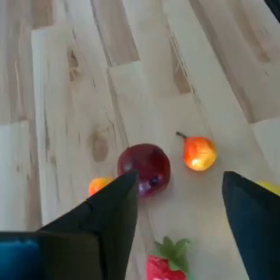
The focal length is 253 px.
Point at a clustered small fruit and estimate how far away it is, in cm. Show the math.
Location: (144, 166)
Edges: (126, 148), (166, 187)
Apparent size = √((166 - 126)² + (187 - 148)²) = 56 px
Actual size ≈ 4.7 cm
Distance from the camera = focal length · actual size / apparent size = 253 · 4.7 / 56 = 21.2 cm
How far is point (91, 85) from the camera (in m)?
0.298
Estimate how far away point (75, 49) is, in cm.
32.5
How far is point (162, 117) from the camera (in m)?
0.273
